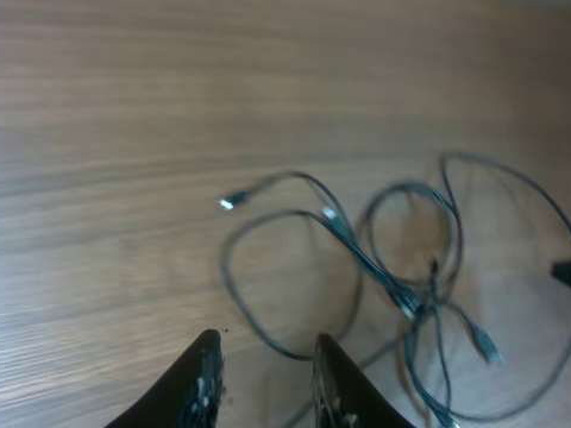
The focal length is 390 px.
For this photo, is the spot at (469,140) or the spot at (12,137) closer to the camera? The spot at (12,137), I think.
How far from the camera would you say the spot at (274,255) is? Depth: 344mm.
So how far away from us is the spot at (352,26) in this picture? About 443mm.
